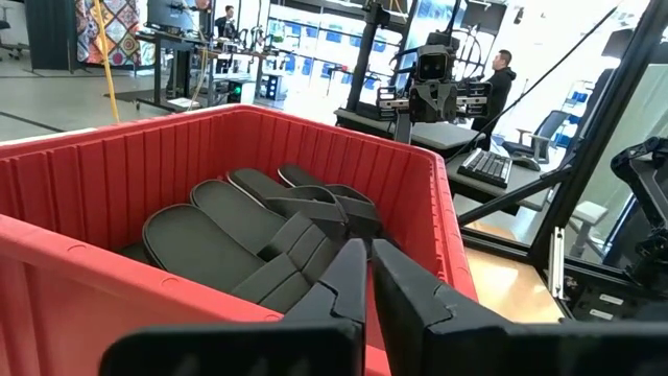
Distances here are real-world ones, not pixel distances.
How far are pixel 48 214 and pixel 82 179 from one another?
49mm

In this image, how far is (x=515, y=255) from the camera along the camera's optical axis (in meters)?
0.77

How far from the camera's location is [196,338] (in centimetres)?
3.5

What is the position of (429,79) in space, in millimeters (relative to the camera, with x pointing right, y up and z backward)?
(152, 182, -552)

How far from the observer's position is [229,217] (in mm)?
451

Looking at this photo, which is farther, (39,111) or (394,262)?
(39,111)

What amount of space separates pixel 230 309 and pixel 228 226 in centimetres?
27.1

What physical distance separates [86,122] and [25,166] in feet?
11.68

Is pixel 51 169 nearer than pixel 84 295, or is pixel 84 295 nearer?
pixel 84 295

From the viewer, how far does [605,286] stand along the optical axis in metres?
0.74

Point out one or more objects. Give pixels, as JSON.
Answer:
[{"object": "bin", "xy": [367, 274]}]

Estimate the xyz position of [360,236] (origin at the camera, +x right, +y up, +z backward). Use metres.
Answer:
(0.041, -0.077, -0.580)

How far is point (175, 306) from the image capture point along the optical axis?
0.590ft

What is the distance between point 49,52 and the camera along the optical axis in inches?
170.20

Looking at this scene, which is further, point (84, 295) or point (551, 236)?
point (551, 236)

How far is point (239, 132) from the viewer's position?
692mm

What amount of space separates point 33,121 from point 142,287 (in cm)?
376.1

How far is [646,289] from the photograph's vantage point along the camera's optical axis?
2.403 ft
